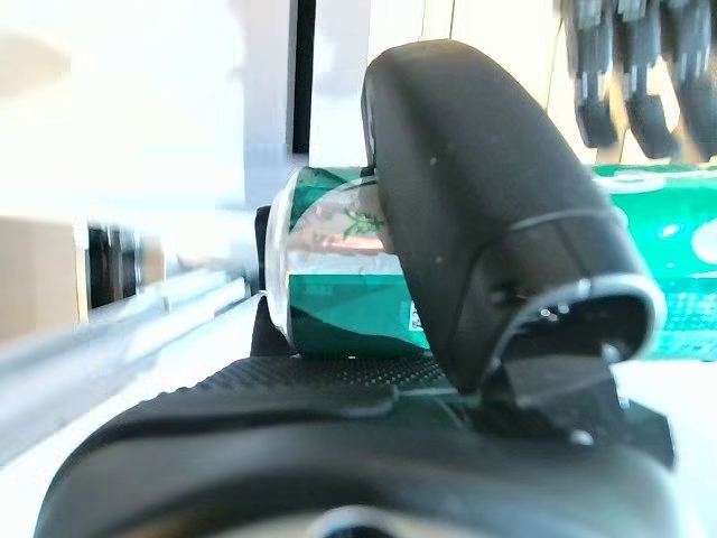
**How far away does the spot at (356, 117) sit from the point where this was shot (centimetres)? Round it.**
about 25 centimetres

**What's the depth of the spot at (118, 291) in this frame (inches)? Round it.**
about 15 inches

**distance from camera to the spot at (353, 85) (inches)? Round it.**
about 10 inches

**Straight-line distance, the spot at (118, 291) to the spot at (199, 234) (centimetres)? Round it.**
about 15 centimetres

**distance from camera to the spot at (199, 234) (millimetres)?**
about 306 millimetres

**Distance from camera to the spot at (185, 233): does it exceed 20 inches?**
no

